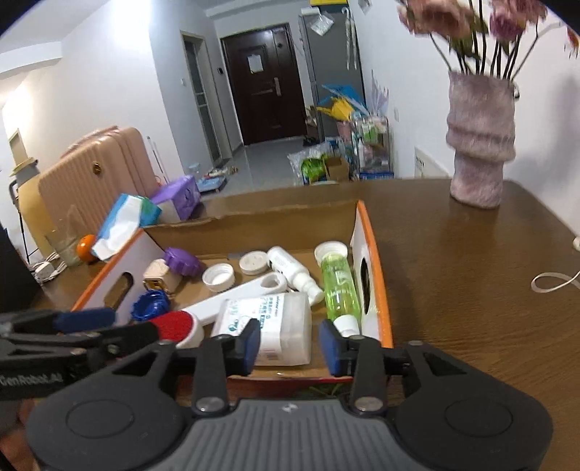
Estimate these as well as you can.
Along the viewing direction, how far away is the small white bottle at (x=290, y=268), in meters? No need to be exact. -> 0.30 meters
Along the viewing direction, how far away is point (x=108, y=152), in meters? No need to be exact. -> 0.41 meters
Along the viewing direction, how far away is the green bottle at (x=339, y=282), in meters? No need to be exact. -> 0.26 meters
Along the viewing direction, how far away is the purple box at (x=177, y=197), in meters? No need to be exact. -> 0.49 meters
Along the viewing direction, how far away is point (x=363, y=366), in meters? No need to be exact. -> 0.08 meters
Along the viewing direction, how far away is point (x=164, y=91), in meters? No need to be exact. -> 2.11 meters
